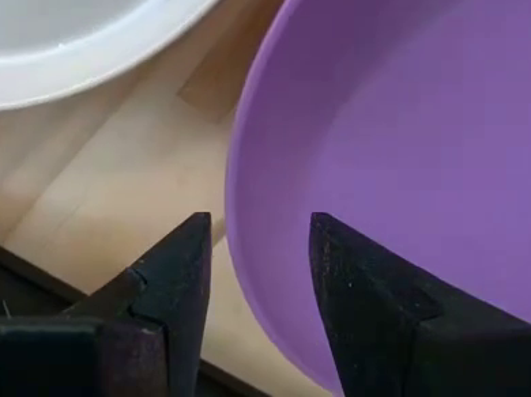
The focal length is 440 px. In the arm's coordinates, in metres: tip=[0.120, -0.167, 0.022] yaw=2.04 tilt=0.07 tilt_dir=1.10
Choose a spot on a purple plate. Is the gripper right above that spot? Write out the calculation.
Purple plate: at (448, 118)
Going straight down, the gripper lands at: (259, 199)
Offset right in the image ≈ 0.061 m
Offset up in the image ≈ 0.017 m
Image right, in the arm's axes = (cos(yaw), sin(yaw)) = (cos(2.04), sin(2.04)) = (-0.452, 0.892)
Image up, in the arm's axes = (-sin(yaw), cos(yaw)) = (-0.892, -0.452)
Move = offset right * image right + offset up * image up = 0.061 * (-0.452, 0.892) + 0.017 * (-0.892, -0.452) = (-0.043, 0.047) m
New position = tip + move = (0.120, -0.167) + (-0.043, 0.047) = (0.077, -0.120) m
Distance to move = sqrt((-0.043)^2 + 0.047^2) = 0.064 m
Lined up (within 0.02 m)? 0.064 >= 0.02, so no
